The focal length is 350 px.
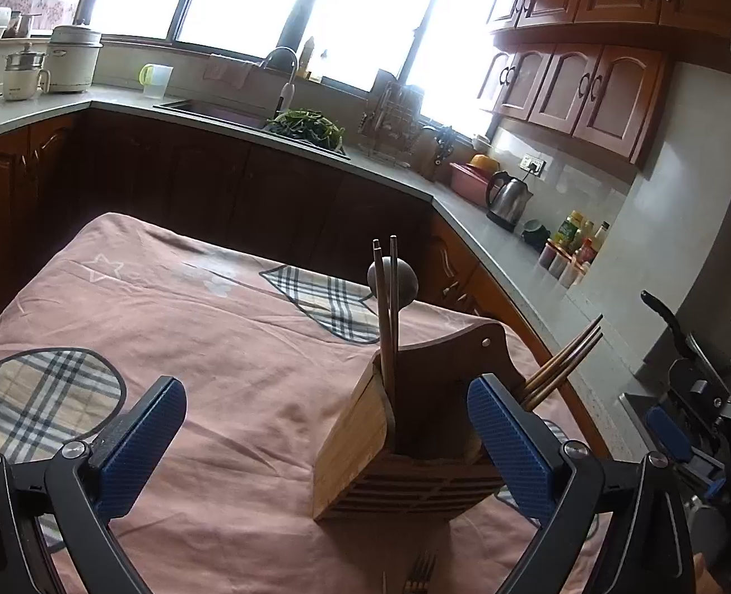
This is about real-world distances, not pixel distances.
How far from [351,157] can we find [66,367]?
128.1 cm

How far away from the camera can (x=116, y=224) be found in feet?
1.351

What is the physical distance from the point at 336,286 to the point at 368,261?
2.898 ft

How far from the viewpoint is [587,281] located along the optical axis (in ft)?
2.934

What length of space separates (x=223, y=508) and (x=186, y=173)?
1202 mm

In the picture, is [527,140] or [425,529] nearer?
[425,529]

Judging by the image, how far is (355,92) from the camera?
159.3cm

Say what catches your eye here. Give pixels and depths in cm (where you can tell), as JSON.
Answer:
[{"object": "wooden utensil holder", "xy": [413, 449]}, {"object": "pink cloth-covered table", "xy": [206, 348], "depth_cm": 33.1}, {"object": "kettle", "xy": [508, 199], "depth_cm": 137.0}, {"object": "fork", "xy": [419, 583]}, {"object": "grey countertop", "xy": [503, 241]}]

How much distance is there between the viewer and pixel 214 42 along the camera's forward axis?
1.373m

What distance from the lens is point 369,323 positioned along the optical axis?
49.5 centimetres

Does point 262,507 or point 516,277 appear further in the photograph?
point 516,277

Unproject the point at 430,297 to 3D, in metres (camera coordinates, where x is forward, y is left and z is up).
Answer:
(1.142, -0.217, -0.002)

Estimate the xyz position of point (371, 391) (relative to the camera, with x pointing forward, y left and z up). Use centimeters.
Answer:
(21.6, -0.4, -6.0)

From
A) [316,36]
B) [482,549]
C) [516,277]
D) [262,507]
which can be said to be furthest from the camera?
[316,36]

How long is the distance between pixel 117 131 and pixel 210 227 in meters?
0.551

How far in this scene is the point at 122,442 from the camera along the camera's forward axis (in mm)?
64

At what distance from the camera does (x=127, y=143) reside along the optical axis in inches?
38.07

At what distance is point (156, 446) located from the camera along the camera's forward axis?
0.260 ft
